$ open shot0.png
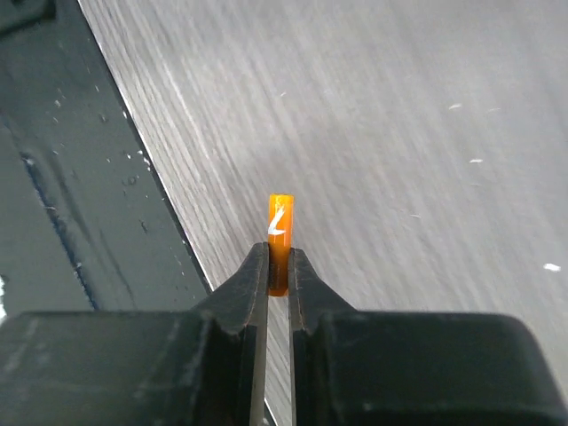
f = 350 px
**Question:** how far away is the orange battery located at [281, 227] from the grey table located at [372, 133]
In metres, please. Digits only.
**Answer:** 0.093

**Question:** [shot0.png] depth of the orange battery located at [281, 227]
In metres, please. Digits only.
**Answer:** 0.141

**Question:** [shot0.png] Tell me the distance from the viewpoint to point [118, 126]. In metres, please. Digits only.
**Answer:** 0.189

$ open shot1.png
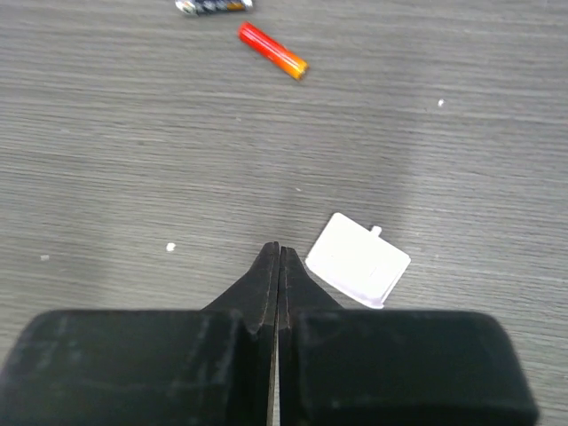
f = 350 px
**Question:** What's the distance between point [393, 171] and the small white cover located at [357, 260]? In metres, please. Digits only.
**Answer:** 0.053

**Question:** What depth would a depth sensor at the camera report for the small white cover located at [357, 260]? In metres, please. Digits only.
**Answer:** 0.192

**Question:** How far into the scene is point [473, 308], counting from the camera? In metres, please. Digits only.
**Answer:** 0.188

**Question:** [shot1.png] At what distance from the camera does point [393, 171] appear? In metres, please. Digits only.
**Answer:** 0.191

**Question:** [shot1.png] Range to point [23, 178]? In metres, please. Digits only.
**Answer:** 0.210

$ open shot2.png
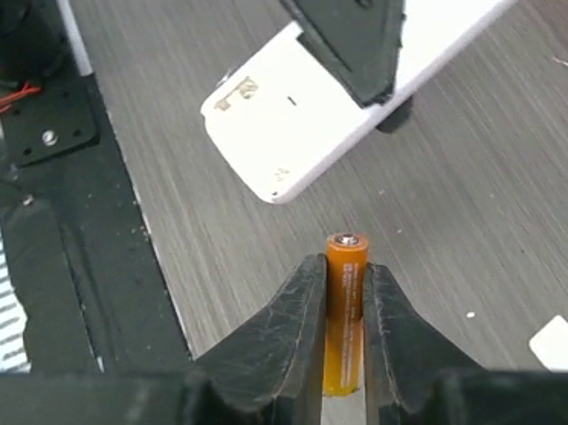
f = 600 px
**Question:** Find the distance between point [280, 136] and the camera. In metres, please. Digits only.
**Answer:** 0.219

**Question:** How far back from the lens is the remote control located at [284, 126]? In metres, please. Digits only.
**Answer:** 0.218

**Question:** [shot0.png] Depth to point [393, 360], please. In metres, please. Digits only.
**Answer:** 0.032

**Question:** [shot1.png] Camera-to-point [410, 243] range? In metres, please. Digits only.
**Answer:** 0.191

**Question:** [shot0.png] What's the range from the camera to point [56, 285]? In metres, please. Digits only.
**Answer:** 0.186

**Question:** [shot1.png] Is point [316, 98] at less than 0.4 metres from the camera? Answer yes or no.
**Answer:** Yes.

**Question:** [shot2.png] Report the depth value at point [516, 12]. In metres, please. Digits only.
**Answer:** 0.507

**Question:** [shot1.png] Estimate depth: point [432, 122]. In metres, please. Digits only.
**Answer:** 0.189

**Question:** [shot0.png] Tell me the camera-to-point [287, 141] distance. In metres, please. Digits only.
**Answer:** 0.196

